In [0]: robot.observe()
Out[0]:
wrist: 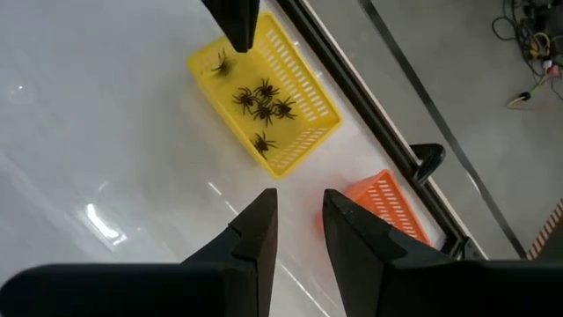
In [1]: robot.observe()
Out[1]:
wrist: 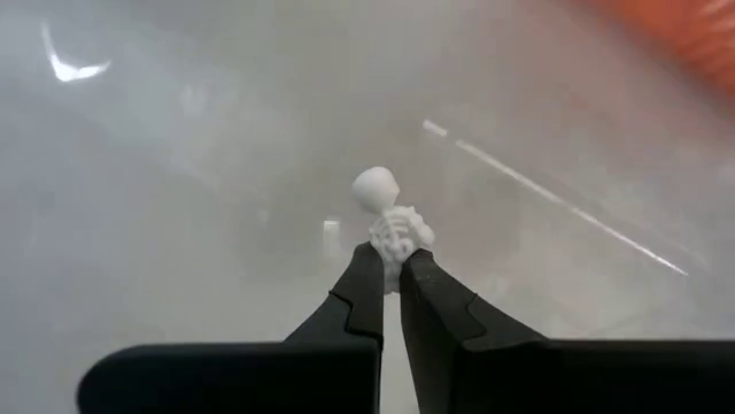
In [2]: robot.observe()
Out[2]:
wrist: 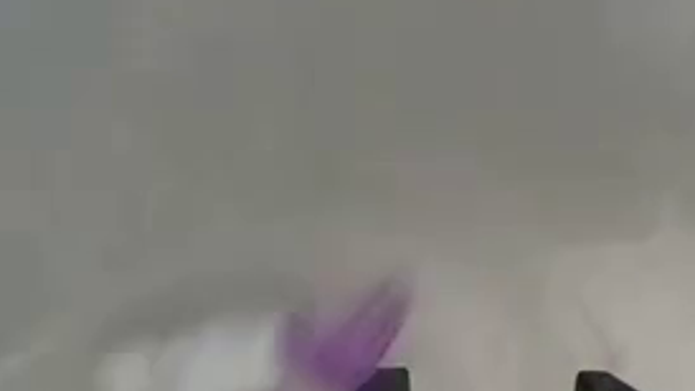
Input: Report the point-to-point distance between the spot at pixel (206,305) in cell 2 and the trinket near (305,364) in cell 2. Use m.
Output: A straight line from the spot at pixel (206,305) in cell 2 to the trinket near (305,364) in cell 2 would be 0.021 m long.
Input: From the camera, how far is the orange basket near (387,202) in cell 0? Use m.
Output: Looking through the camera, the orange basket near (387,202) in cell 0 is about 0.386 m away.
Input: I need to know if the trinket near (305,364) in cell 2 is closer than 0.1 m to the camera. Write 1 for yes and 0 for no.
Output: 0
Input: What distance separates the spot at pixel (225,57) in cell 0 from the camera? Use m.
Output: Measured from the camera, the spot at pixel (225,57) in cell 0 is 0.322 m away.
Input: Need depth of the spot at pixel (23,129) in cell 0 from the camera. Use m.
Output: The estimated depth of the spot at pixel (23,129) in cell 0 from the camera is 0.263 m.
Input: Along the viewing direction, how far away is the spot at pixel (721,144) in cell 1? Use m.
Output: Along the camera's viewing axis, the spot at pixel (721,144) in cell 1 is 0.143 m out.
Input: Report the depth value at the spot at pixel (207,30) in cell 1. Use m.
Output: The z-distance from the camera to the spot at pixel (207,30) in cell 1 is 0.145 m.
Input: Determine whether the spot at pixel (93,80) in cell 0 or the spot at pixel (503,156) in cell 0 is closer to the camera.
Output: When the spot at pixel (93,80) in cell 0 and the spot at pixel (503,156) in cell 0 are compared by distance to the camera, the closer is the spot at pixel (93,80) in cell 0.
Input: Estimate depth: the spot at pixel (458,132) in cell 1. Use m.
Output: The spot at pixel (458,132) in cell 1 lies at roughly 0.146 m from the camera.
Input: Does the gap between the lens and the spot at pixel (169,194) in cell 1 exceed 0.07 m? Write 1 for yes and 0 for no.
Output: 1
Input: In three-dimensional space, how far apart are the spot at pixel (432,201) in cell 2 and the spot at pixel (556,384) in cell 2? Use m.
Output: distance from the spot at pixel (432,201) in cell 2 to the spot at pixel (556,384) in cell 2 is roughly 0.041 m
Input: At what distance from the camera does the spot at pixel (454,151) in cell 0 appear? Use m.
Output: By my estimate, the spot at pixel (454,151) in cell 0 is 1.705 m from the camera.
